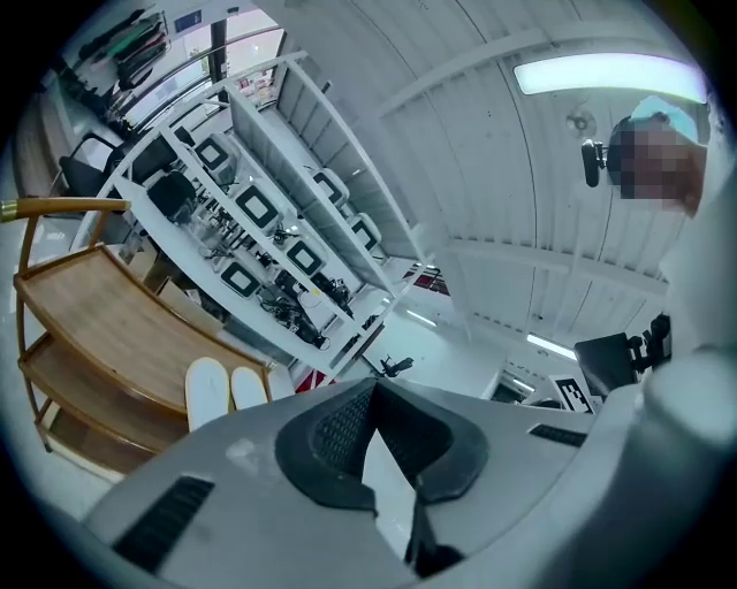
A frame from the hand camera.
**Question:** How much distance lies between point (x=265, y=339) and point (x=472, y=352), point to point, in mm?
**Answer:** Around 4848 mm

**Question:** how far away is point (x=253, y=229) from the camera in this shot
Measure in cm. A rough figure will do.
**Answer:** Around 78 cm

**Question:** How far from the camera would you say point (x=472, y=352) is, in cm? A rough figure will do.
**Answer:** Around 429 cm

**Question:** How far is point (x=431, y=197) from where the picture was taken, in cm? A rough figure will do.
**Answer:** Around 207 cm

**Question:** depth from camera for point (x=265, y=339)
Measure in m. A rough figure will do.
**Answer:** Around 1.51 m

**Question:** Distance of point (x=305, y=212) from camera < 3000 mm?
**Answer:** Yes

